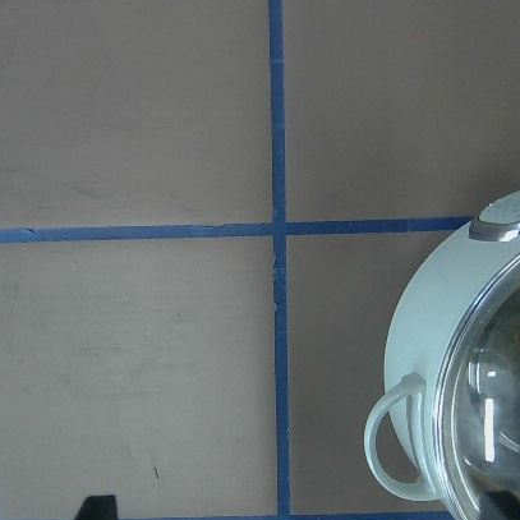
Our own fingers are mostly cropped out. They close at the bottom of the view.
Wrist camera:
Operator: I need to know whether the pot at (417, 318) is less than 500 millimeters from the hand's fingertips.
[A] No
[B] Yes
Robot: B
